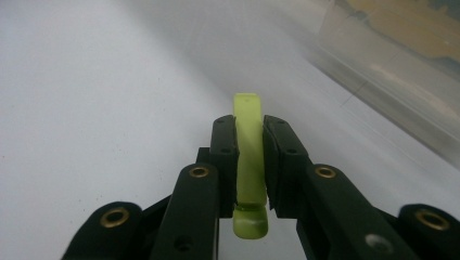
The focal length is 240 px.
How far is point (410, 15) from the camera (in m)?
0.17
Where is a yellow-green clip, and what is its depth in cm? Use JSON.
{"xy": [250, 163], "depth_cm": 9.0}
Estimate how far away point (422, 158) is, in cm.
14.0
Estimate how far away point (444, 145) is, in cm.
14.4
